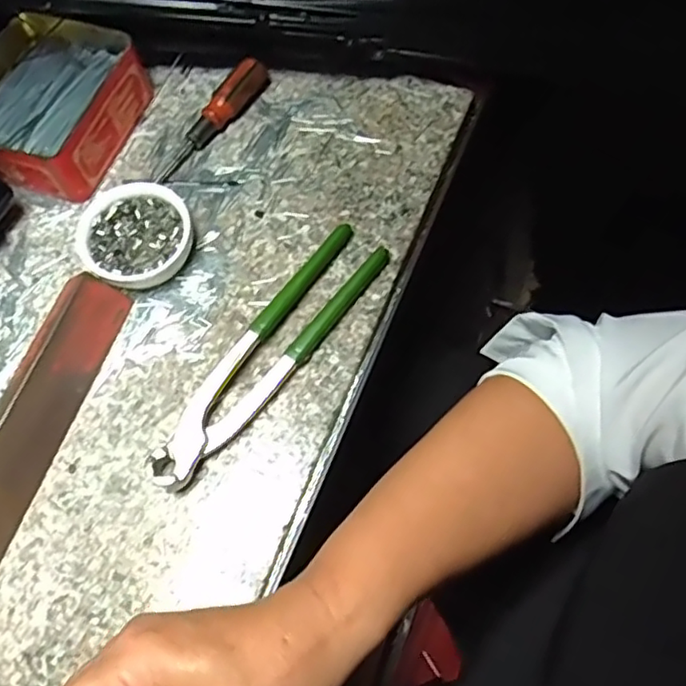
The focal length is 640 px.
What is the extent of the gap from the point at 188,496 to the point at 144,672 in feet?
0.45

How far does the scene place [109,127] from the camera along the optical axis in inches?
17.91

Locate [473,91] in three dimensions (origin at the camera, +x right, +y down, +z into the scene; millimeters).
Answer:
(103, -198, 500)

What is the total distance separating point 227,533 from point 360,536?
104mm

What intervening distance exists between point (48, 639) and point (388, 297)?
0.27 meters

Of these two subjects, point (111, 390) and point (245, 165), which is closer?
point (111, 390)

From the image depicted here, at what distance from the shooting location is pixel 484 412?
0.32 meters

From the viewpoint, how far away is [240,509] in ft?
1.19

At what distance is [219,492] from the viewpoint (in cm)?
36.5

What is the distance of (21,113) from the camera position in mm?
460

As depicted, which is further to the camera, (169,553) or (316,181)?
(316,181)

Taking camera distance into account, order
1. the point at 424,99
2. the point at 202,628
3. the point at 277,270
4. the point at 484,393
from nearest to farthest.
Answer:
the point at 202,628, the point at 484,393, the point at 277,270, the point at 424,99

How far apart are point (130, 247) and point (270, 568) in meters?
0.23

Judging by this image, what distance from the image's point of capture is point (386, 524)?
0.947ft

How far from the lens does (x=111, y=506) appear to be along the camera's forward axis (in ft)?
1.20

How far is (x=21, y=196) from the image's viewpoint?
45.9 centimetres

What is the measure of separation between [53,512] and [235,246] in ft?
0.66

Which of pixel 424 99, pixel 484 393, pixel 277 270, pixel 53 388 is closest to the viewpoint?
pixel 484 393

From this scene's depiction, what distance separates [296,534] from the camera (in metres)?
0.36

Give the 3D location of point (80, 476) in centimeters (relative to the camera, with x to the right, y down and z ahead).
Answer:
(-15.4, 7.8, 37.3)

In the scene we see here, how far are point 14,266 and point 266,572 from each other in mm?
270

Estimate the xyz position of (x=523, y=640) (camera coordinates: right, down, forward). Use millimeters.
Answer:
(87, 144, 307)

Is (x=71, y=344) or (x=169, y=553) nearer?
(x=169, y=553)
